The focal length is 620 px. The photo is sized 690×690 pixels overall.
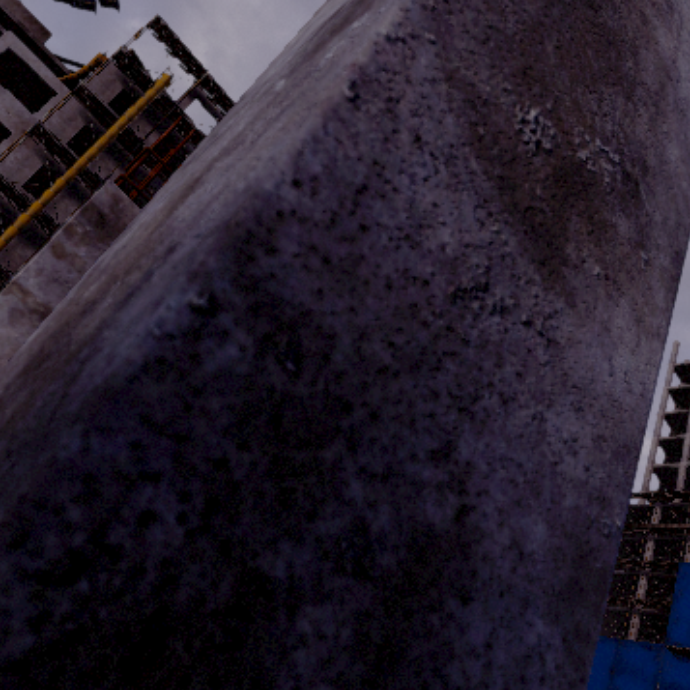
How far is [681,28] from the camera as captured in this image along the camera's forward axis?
1.19m

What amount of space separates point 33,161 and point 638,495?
58537 mm

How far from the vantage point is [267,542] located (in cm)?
42

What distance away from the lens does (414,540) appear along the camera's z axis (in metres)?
0.51

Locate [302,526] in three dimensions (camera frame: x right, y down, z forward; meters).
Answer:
(-0.03, 0.13, 0.44)

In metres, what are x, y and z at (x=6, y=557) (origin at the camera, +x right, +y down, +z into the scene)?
(-0.17, 0.11, 0.33)

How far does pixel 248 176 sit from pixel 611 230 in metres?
0.55

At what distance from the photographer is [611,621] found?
187 ft

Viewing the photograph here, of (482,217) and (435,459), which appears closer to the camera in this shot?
(435,459)

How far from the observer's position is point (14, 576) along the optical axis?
325 mm

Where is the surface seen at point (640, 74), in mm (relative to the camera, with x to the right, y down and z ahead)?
(474, -423, 1016)

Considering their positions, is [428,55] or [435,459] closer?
[435,459]

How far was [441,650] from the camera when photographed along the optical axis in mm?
499

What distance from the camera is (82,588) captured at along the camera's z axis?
13.5 inches

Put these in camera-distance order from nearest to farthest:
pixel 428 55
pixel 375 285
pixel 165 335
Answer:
pixel 165 335, pixel 375 285, pixel 428 55

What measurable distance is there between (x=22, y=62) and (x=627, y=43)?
46.6 metres

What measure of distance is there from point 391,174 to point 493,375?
21 cm

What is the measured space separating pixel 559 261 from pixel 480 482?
12.5 inches

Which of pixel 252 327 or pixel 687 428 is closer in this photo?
pixel 252 327

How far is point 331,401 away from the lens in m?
0.48

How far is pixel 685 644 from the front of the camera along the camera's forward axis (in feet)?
151

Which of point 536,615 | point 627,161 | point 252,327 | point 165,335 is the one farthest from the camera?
point 627,161

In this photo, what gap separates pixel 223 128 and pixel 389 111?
0.54m
